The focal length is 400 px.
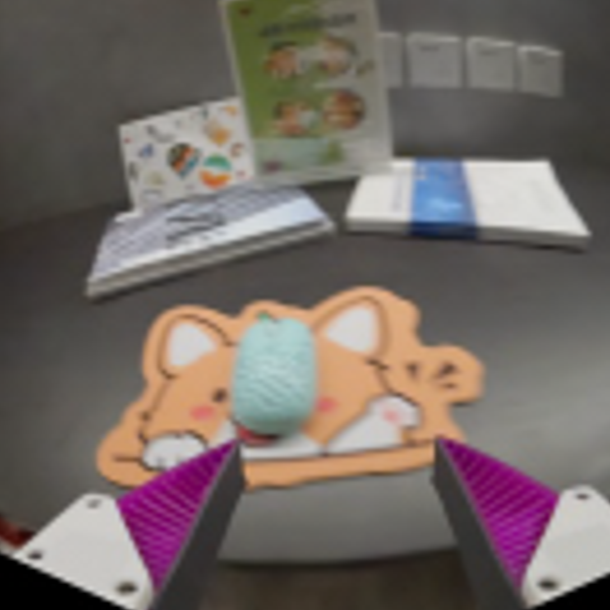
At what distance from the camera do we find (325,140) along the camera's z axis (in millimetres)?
565

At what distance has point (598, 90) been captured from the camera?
1.740ft

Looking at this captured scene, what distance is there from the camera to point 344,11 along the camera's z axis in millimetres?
444

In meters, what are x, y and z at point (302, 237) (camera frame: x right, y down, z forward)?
(-0.003, -0.078, 0.466)

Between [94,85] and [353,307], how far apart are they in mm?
604

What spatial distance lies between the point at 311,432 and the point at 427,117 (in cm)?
56.1

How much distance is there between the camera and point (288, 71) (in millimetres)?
503

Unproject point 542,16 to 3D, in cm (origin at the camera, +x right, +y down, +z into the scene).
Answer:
(40.4, -49.9, 46.6)

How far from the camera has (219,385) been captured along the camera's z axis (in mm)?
301

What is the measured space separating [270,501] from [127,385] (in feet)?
0.54

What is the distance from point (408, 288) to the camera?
380 millimetres

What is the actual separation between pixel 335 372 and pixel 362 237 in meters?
0.22

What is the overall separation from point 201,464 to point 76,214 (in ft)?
2.38

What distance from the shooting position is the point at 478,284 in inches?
14.73

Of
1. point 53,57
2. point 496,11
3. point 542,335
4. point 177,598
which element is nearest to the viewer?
point 177,598

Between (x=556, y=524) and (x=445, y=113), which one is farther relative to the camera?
(x=445, y=113)

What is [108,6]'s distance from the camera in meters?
0.48

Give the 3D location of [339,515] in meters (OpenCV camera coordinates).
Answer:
(0.019, 0.123, 0.214)

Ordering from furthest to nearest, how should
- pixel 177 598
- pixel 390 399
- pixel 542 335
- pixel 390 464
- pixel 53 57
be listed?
pixel 53 57
pixel 542 335
pixel 390 399
pixel 390 464
pixel 177 598

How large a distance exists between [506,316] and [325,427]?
193 mm

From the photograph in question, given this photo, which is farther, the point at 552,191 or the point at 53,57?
the point at 53,57

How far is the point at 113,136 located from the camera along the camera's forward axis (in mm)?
621

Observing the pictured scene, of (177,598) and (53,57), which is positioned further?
(53,57)
